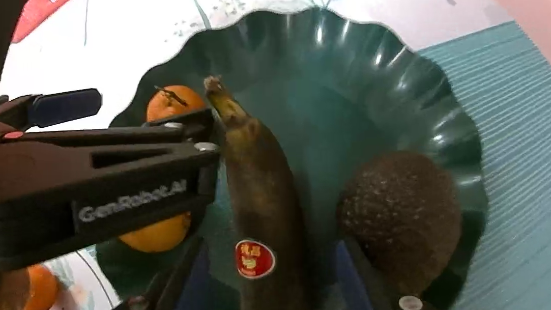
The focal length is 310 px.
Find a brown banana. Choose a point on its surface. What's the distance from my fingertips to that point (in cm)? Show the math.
Where the fingertips would meet: at (275, 247), depth ≈ 12.9 cm
Brown banana: at (266, 220), depth ≈ 14.2 cm
Forward = object depth − fingertip depth = 14.2 − 12.9 = 1.3 cm
Right of the fingertips ≈ -0.4 cm
Down from the fingertips ≈ -1.0 cm
Straight-line distance = √(forward² + right² + down²) = √(1.3² + (-0.4)² + (-1.0)²) = 1.7 cm
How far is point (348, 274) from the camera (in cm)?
10.1
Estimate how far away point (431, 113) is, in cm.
16.8
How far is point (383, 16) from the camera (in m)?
0.225
